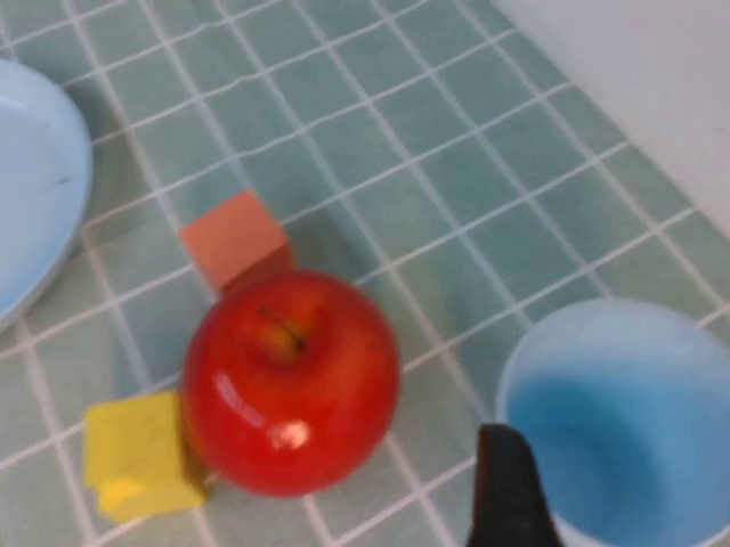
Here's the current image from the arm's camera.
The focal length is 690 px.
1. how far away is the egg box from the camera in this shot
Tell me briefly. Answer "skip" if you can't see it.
skip
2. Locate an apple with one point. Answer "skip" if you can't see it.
x=292, y=381
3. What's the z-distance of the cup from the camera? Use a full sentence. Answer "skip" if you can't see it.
The camera sees the cup at a depth of 28.8 centimeters.
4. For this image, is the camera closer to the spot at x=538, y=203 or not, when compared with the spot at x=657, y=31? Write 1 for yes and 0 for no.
0
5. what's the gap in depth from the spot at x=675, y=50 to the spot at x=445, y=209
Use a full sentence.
In this image, the spot at x=445, y=209 is behind the spot at x=675, y=50 by roughly 5.3 centimeters.
